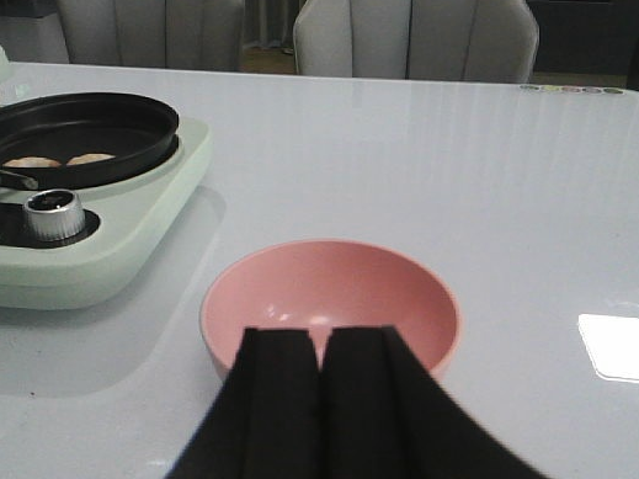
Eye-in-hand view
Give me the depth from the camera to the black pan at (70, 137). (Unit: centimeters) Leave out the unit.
52.3
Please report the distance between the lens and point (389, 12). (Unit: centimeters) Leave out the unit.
125.6
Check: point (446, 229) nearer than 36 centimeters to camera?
No
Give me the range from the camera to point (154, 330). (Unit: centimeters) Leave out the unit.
39.4
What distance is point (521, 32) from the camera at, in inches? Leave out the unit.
45.0
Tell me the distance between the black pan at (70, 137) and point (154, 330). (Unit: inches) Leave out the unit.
8.8
